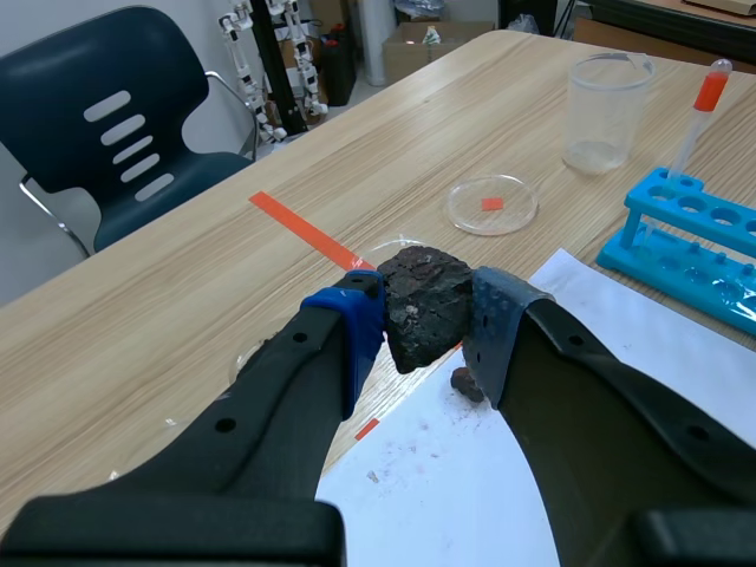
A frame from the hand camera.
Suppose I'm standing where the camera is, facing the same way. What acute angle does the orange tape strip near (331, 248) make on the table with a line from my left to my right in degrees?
47°

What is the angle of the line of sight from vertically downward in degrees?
44°

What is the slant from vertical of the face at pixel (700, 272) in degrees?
87°

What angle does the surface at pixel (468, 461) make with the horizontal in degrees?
1°

